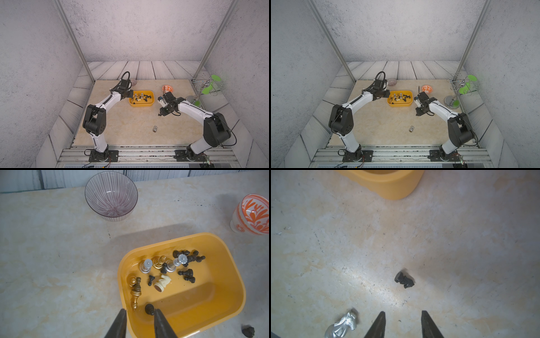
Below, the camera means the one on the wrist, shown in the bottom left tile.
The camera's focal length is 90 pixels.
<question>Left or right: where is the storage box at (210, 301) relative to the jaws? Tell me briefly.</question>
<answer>Easy: right.</answer>
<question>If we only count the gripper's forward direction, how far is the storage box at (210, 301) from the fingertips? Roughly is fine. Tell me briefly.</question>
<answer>0.10 m forward.</answer>
